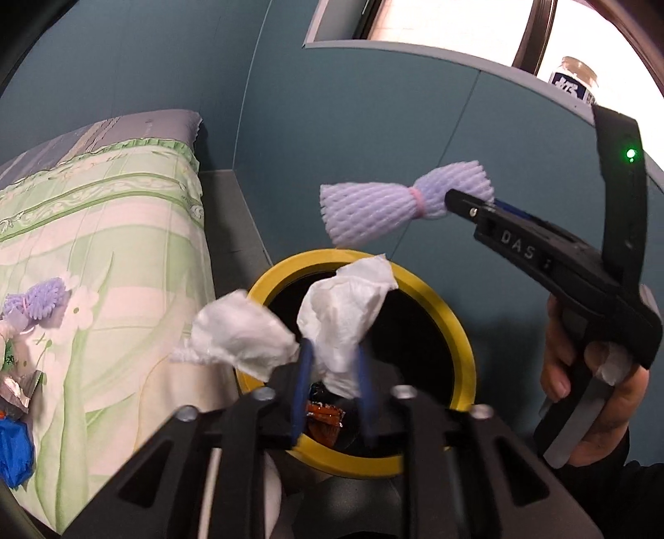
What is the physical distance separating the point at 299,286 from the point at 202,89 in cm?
154.1

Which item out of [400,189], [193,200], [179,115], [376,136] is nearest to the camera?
[400,189]

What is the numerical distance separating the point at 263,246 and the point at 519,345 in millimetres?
1040

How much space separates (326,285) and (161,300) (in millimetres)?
218

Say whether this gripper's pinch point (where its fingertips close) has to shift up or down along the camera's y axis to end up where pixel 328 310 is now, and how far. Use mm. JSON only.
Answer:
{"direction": "up", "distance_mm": 21}

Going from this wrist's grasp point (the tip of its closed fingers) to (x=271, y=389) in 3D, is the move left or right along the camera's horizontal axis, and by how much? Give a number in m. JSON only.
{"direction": "left", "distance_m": 0.020}

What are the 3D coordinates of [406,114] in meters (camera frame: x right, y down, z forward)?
(0.128, -0.288, 0.356)

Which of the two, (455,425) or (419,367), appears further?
(419,367)

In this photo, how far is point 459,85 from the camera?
256 mm

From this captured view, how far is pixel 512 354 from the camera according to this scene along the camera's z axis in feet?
0.902

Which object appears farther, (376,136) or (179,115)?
(179,115)

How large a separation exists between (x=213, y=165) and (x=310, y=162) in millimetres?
1190

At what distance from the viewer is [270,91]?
854 mm

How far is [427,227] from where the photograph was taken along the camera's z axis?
1.246 ft

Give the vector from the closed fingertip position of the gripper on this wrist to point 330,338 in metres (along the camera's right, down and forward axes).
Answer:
(0.000, -0.010, -0.020)

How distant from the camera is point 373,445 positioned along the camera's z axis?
0.062 metres

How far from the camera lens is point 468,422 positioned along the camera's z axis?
0.201 feet

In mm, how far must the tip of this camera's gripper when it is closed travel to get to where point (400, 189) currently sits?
133

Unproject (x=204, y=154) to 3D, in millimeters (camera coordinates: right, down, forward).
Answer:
(-839, -842, 1376)

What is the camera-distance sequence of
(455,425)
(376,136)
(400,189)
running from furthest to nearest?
(376,136) > (400,189) > (455,425)

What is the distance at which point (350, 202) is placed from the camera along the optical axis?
0.184 m

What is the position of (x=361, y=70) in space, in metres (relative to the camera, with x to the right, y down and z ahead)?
(0.065, -0.460, 0.411)

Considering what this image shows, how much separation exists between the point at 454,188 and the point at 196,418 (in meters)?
0.212

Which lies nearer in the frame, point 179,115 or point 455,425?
point 455,425

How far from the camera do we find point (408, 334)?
1.153 feet

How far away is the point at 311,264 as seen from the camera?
0.302 m

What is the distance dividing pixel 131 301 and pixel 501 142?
48.1cm
